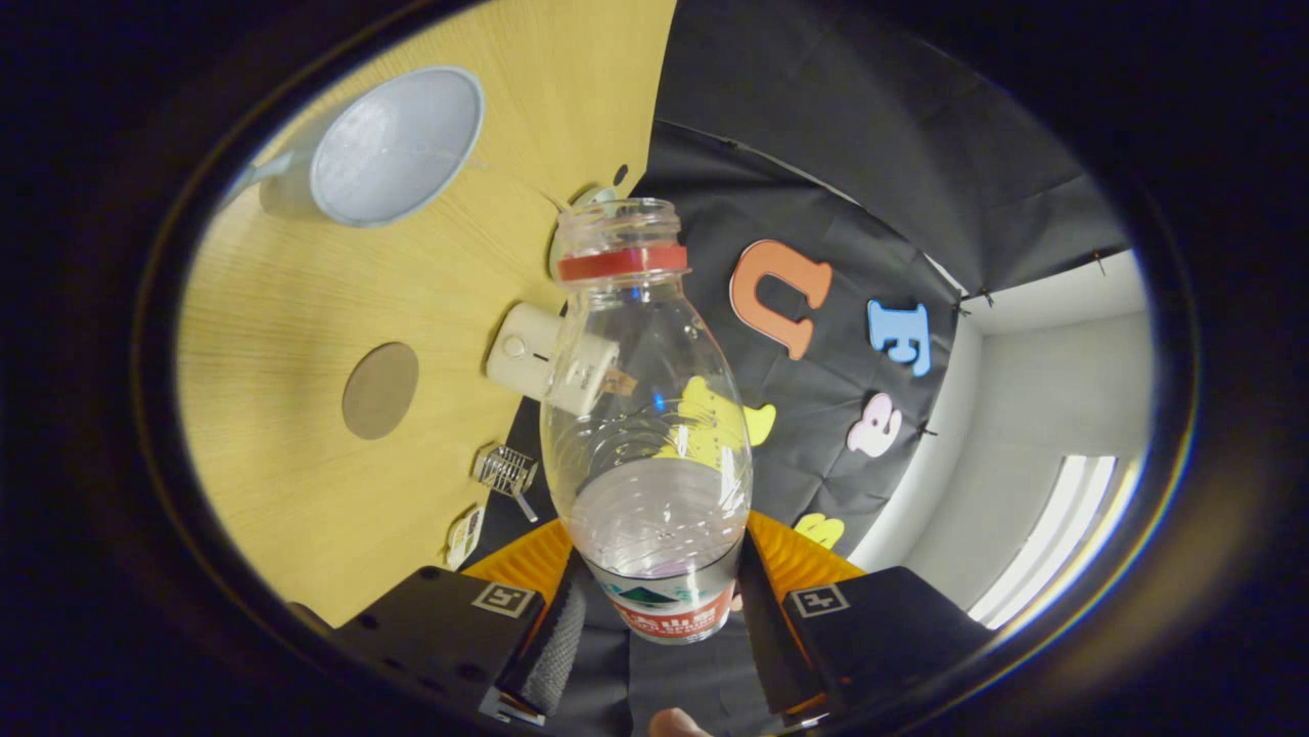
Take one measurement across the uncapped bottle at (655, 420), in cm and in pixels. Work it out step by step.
True span: about 5.7 cm
Edge pixels: (542, 447), (739, 401)
Apparent span = sqrt((739 - 542)^2 + (447 - 401)^2) = 202 px
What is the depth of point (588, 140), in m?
0.391
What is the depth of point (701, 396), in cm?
8.2
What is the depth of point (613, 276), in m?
0.075
